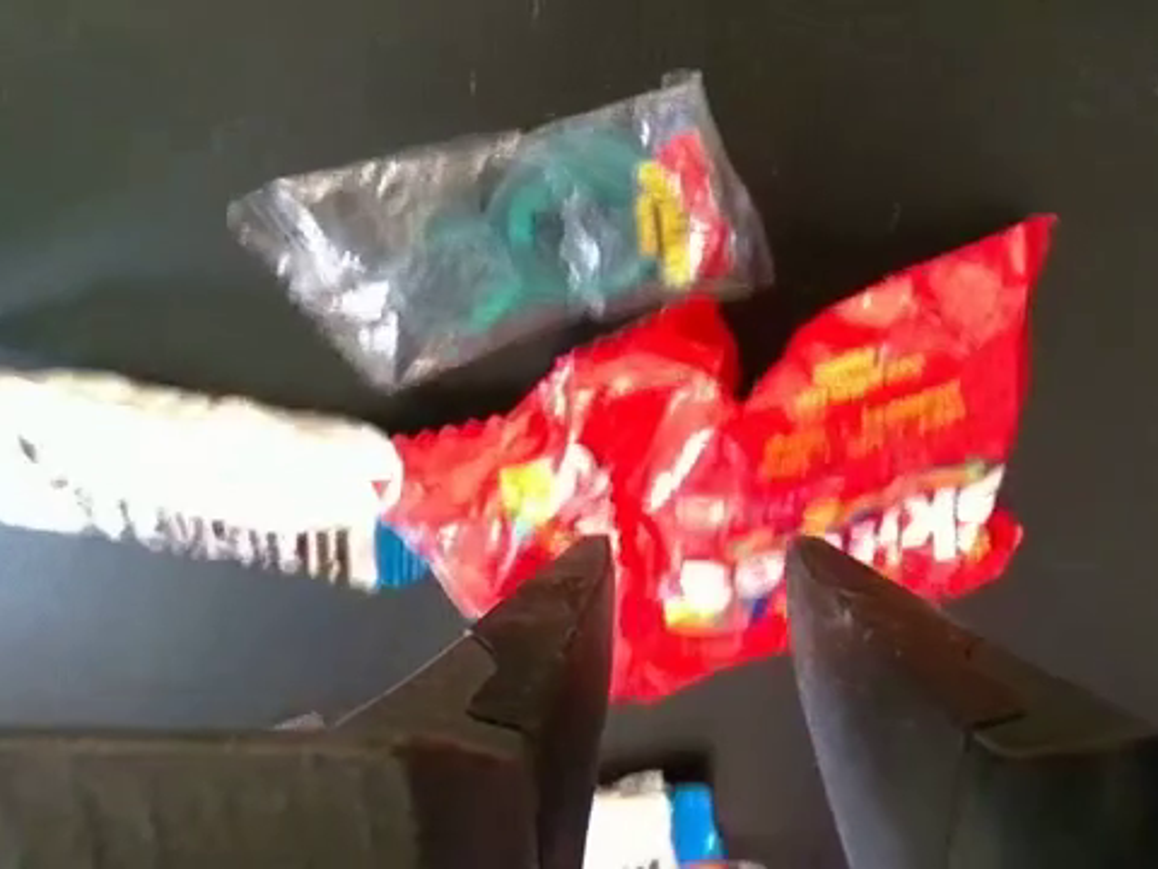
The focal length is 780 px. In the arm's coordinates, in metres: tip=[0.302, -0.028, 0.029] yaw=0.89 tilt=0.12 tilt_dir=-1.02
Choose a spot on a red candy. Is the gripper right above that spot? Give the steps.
Red candy: pixel (787, 496)
Going straight down, the gripper lands at: (706, 523)
Gap right in the image ≈ 0.013 m
Gap up in the image ≈ 0.005 m
Image right, in the arm's axes = (cos(yaw), sin(yaw)) = (cos(0.89), sin(0.89)) = (0.629, 0.777)
Image up, in the arm's axes = (-sin(yaw), cos(yaw)) = (-0.777, 0.629)
Move = gap right · image right + gap up · image up = 0.013 · (0.629, 0.777) + 0.005 · (-0.777, 0.629) = (0.004, 0.013) m
Target = tip + move = (0.302, -0.028) + (0.004, 0.013) = (0.306, -0.015) m
Distance to move = √(0.004² + 0.013²) = 0.014 m
Lined up (within 0.02 m)? 0.014 < 0.02, so yes
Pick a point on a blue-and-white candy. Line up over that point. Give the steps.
Blue-and-white candy: pixel (162, 471)
Going straight down, the gripper lands at: (706, 523)
Gap right in the image ≈ -0.098 m
Gap up in the image ≈ -0.002 m
Image right, in the arm's axes = (cos(yaw), sin(yaw)) = (cos(0.89), sin(0.89)) = (0.629, 0.777)
Image up, in the arm's axes = (-sin(yaw), cos(yaw)) = (-0.777, 0.629)
Move = gap right · image right + gap up · image up = -0.098 · (0.629, 0.777) + (-0.002) · (-0.777, 0.629) = (-0.060, -0.077) m
Target = tip + move = (0.302, -0.028) + (-0.060, -0.077) = (0.242, -0.105) m
Distance to move = √((-0.060)² + (-0.077)²) = 0.098 m
Already lined up (within 0.02 m)? 0.098 ≥ 0.02, so no
